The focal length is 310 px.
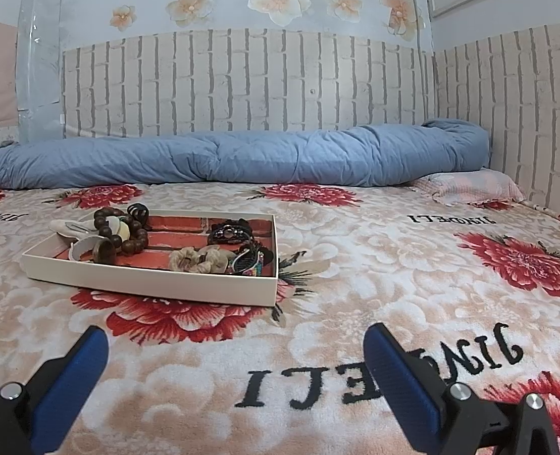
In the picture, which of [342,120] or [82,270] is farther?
[342,120]

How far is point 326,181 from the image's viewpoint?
37.44 inches

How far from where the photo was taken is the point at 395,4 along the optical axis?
1179mm

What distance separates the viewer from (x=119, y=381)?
192 millimetres

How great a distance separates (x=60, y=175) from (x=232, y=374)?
3.153 ft

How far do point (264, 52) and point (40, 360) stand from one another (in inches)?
53.43

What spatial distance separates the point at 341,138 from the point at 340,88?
44.3 cm

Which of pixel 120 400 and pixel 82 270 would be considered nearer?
pixel 120 400

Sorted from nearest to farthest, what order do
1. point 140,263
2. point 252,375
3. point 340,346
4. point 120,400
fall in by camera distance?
1. point 120,400
2. point 252,375
3. point 340,346
4. point 140,263

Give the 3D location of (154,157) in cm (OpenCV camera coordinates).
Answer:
(-38.0, -21.8, 88.7)

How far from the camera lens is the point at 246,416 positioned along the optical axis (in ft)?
0.590

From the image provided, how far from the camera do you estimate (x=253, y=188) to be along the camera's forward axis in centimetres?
87.6

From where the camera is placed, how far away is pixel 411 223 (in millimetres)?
618

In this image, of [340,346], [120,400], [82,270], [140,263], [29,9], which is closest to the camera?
[120,400]

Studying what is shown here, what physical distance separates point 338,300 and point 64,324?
0.294m

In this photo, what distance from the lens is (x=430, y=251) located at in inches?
18.70

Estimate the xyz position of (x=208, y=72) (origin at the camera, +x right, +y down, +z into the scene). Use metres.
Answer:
(-0.289, -0.674, 1.209)

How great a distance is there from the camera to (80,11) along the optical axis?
99.8 centimetres

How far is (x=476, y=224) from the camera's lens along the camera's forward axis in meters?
0.649

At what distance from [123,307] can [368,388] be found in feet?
0.830

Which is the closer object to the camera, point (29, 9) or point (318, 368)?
point (318, 368)

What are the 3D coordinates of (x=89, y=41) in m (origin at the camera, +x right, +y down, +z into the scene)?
(-0.851, -0.892, 1.063)

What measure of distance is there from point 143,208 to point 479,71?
1.330 m
